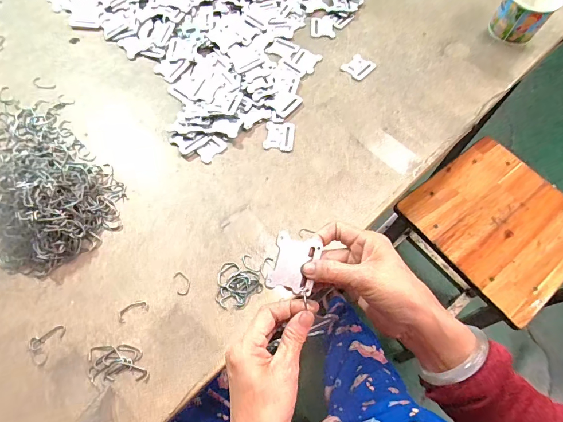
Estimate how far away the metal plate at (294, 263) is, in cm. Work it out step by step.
Opposite edges: (315, 234), (298, 296)
Physical size ≈ 5.7 cm
Size in pixels = sqrt((315 - 298)^2 + (296 - 234)^2) = 64 px
Focal length ≈ 350 px
Depth = focal length * physical size / size in pixels = 350 * 5.7 / 64 = 31.2 cm
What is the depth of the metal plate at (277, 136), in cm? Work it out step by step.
Opposite edges: (262, 142), (294, 142)
Physical size ≈ 4.8 cm
Size in pixels = 294 - 262 = 32 px
Depth = focal length * physical size / size in pixels = 350 * 4.8 / 32 = 52.5 cm
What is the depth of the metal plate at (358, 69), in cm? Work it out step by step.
Opposite edges: (342, 64), (364, 78)
Physical size ≈ 4.5 cm
Size in pixels = sqrt((364 - 342)^2 + (78 - 64)^2) = 26 px
Depth = focal length * physical size / size in pixels = 350 * 4.5 / 26 = 60.6 cm
